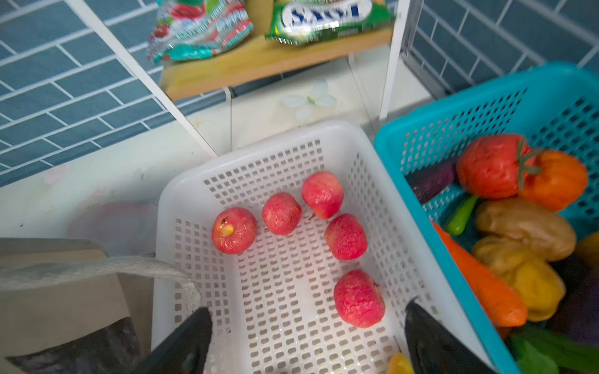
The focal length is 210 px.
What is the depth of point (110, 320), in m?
0.214
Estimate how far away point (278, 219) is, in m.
0.279
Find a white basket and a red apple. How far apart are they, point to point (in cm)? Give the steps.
White basket: at (281, 331), depth ≈ 26.9 cm
Red apple: at (236, 225), depth ≈ 28.5 cm
Offset across the image ≈ 14.0 cm
Depth offset = 28.5 - 26.9 = 1.6 cm
Distance = √(offset across the image² + depth offset²) = √(14.0² + 1.6²) = 14.1 cm
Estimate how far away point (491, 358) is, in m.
0.154
